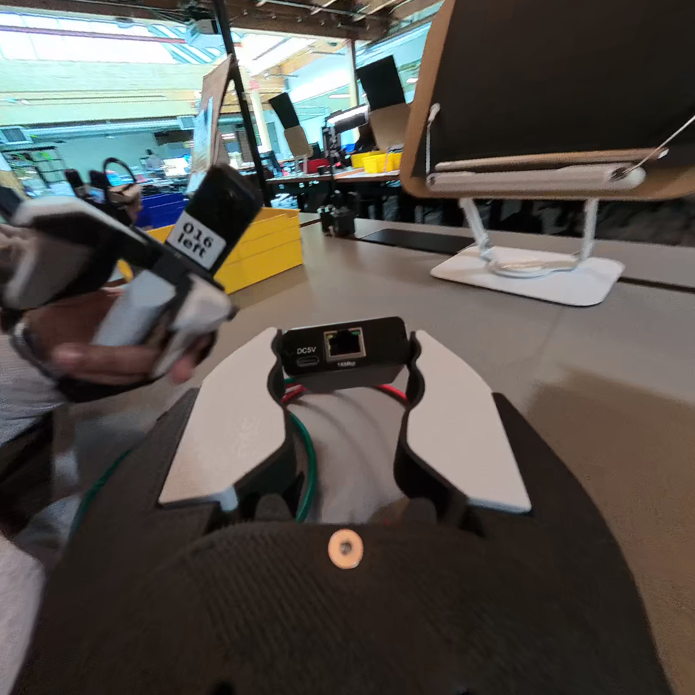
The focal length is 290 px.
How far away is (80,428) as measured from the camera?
284 millimetres

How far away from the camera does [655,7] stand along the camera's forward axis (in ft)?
0.800

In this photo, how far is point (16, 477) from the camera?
3.665ft

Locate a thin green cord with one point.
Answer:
[312,466]

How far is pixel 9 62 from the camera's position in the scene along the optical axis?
406.5 centimetres

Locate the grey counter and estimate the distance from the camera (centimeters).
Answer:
(564,376), 25.8 centimeters

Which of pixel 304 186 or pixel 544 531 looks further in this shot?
pixel 304 186

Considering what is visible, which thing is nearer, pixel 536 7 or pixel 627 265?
pixel 536 7

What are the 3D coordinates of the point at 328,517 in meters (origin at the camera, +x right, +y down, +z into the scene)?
(-0.012, 0.108, 0.186)

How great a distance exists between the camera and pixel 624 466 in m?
0.188

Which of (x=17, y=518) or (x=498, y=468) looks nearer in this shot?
(x=498, y=468)

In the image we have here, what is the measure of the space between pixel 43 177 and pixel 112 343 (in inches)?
289.44

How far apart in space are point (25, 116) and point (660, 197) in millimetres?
7455

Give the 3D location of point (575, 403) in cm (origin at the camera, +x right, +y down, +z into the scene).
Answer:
(18.2, 4.5, 23.3)

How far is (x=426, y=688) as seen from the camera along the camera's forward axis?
0.122ft

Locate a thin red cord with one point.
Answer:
(391, 391)

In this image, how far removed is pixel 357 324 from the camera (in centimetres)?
12.4

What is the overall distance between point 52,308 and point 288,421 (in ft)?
0.698

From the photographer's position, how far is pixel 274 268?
562 mm

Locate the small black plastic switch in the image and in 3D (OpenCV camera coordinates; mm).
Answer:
(343, 350), at (-2, 1, 122)

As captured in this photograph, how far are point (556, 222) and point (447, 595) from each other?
2.640 metres
